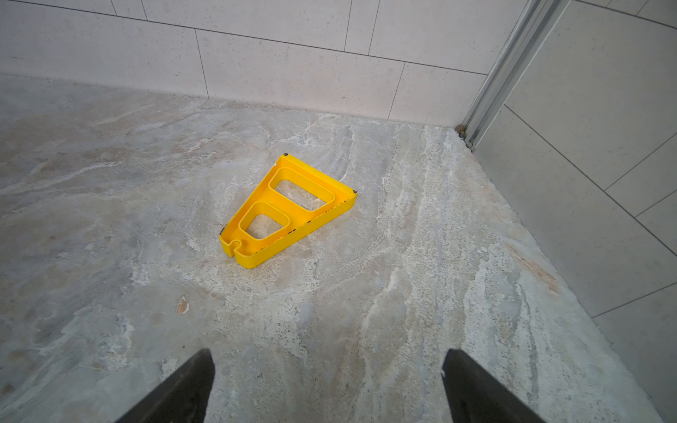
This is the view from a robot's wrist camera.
Operator: From this vantage point, how far off is point x=440, y=64 in cm? Tell me briefly.
Robot: Close to 39.3 cm.
Operator: Distance of point x=437, y=384 from the lens in cm? Tell me briefly.
Robot: Estimated at 16.4 cm.
Operator: If you measured from the camera, would point x=262, y=79 or point x=475, y=311 be closer? Answer in a sentence.
Robot: The closer one is point x=475, y=311.
Operator: Please give distance of point x=78, y=385 from point x=437, y=384. I need it in cm. Answer in a sentence.
Robot: I get 22.3 cm.
Operator: Give me the depth of point x=134, y=175. I need it in cm. Tell me briefly.
Robot: Maybe 25.1 cm.
Operator: How far does the camera sit from point x=78, y=385 in cm? Tell me briefly.
Robot: 13.7 cm or so.
